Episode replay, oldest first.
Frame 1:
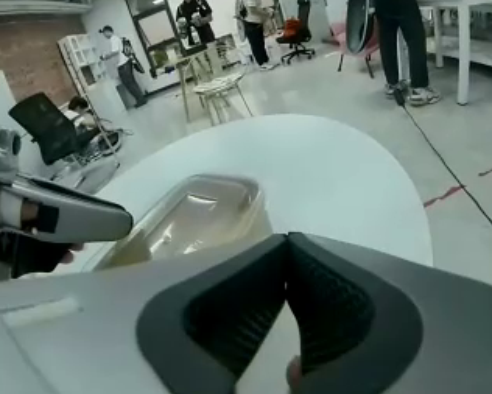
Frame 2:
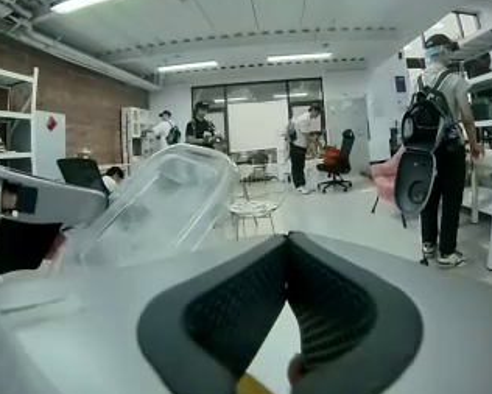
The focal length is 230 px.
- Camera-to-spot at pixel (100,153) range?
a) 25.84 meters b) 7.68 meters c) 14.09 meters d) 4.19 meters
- d
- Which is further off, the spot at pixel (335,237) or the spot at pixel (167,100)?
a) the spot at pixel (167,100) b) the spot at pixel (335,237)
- a
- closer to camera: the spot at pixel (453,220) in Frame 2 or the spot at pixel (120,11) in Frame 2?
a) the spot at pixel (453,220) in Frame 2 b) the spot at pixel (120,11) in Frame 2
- a
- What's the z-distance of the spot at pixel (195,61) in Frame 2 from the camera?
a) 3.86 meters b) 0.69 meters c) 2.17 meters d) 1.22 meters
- a
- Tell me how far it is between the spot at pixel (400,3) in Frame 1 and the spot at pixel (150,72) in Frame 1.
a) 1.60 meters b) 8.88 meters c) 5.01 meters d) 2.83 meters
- c
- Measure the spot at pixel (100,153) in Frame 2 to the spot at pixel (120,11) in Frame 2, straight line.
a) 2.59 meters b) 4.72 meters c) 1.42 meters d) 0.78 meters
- a
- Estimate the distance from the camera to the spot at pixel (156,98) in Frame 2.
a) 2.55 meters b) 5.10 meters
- b
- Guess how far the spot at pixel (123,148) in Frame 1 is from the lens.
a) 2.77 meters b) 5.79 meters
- a
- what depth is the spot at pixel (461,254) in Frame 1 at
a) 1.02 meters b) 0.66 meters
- b
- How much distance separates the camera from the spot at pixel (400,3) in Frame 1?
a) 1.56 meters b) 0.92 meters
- b
